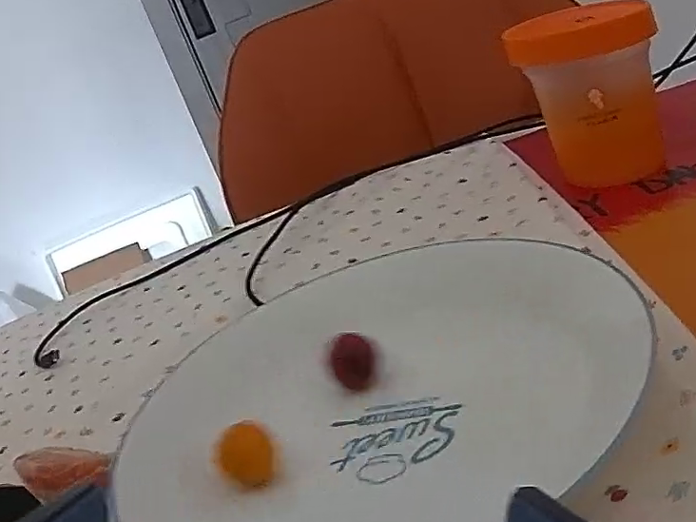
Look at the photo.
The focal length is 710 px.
If a sideways scanning beam hits the small orange fruit at (243, 453) after the dark red fruit at (355, 358), is it travelling toward the left or right?
(a) right
(b) left
(b) left
Working up from the photo's lower edge, would the dark red fruit at (355, 358) be met sooner than the small orange fruit at (243, 453)?
(a) yes
(b) no
(b) no
If a printed copy of the photo were rotated by 180 degrees twice, where would the white plate at (512, 350) be, left or right?
(a) right
(b) left
(a) right
Right or left: which direction should I push the white plate at (512, 350) to widen its gap from the photo's centre line?
(a) left
(b) right
(b) right
In pixel coordinates with the origin at the top-left and y increasing downward, which has the larger y value: the dark red fruit at (355, 358) or the small orange fruit at (243, 453)?
(a) the dark red fruit
(b) the small orange fruit
(b) the small orange fruit
